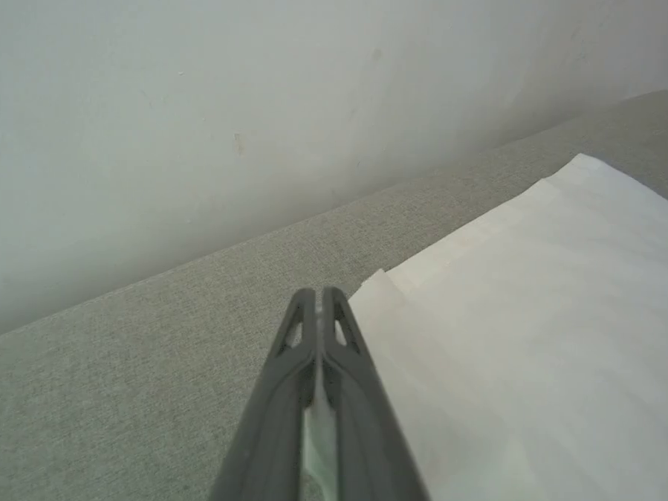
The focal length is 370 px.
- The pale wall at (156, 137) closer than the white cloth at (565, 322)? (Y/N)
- N
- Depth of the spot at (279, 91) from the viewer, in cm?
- 27 centimeters
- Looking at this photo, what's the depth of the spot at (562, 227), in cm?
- 23 centimeters
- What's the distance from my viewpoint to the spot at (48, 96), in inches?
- 8 inches
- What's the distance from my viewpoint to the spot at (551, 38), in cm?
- 35 centimeters
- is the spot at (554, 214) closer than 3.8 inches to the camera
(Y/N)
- N
